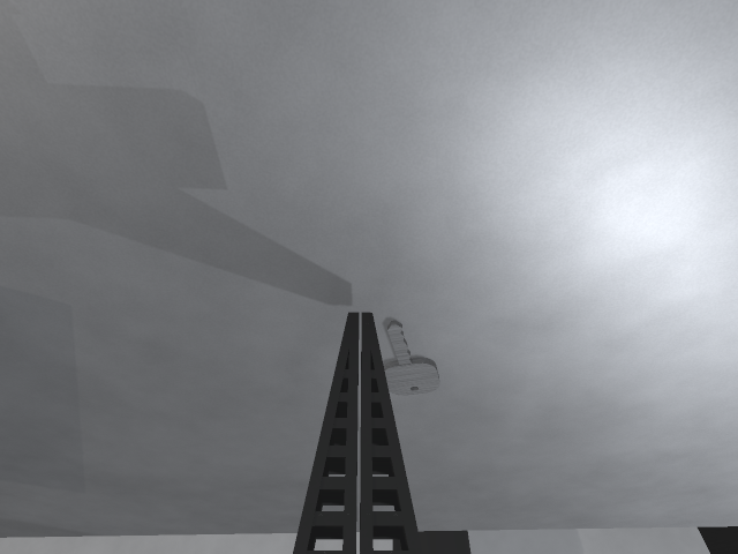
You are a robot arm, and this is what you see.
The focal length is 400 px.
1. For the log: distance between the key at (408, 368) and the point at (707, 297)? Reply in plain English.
It's about 11.9 centimetres.
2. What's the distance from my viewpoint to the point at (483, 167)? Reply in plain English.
The point at (483, 167) sits about 11.7 centimetres away.
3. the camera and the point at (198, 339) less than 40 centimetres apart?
yes
